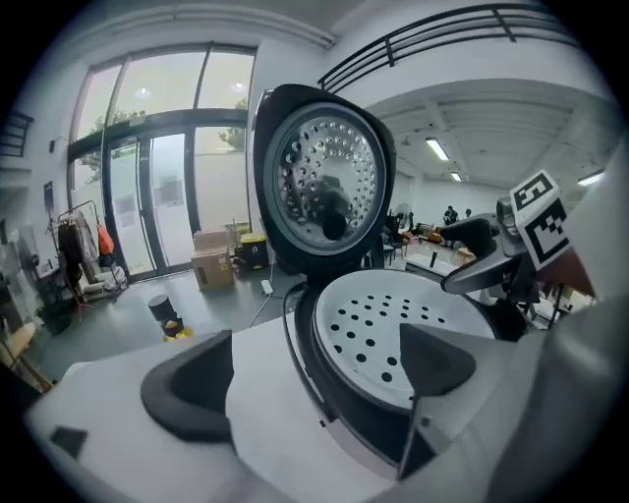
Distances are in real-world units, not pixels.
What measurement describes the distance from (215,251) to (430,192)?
6.59 meters

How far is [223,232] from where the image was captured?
1.99 metres

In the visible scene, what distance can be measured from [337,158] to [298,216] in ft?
0.35

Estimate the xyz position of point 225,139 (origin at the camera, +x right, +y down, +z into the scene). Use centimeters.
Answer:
(-153.5, -192.5, 186.6)

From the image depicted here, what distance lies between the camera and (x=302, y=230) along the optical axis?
0.21m

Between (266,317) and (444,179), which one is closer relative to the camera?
(266,317)

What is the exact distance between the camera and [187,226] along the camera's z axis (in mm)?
1971

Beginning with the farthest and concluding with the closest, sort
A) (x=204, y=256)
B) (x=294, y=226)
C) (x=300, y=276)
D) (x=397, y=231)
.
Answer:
(x=397, y=231) → (x=300, y=276) → (x=204, y=256) → (x=294, y=226)

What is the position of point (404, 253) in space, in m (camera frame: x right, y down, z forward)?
(2.287, -0.041, 3.618)

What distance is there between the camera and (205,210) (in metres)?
2.07

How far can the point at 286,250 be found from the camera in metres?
0.19

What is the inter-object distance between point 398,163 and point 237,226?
475.0cm

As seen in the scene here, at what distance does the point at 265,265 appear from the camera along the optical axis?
2332 mm

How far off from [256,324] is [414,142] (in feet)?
14.16

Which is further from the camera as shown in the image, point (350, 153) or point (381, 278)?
point (381, 278)

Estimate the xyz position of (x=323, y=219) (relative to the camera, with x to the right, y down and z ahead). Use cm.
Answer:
(0.9, -5.5, 22.4)

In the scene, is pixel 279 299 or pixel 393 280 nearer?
pixel 393 280

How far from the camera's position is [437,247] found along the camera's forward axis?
4254mm

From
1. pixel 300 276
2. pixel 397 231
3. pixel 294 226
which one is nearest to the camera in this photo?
pixel 294 226

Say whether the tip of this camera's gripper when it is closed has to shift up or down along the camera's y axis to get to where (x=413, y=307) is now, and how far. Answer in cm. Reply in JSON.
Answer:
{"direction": "down", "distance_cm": 3.5}

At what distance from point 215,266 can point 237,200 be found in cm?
127.1

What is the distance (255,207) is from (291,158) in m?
2.57

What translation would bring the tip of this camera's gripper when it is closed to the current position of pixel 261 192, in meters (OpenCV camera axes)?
(-0.070, -0.124, 0.042)

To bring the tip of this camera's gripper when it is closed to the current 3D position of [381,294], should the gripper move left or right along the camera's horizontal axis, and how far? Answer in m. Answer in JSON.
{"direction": "right", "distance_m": 0.106}

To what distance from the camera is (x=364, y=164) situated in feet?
0.73

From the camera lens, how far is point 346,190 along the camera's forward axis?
0.743 feet

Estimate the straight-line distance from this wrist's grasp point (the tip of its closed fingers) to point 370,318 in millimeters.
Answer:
105
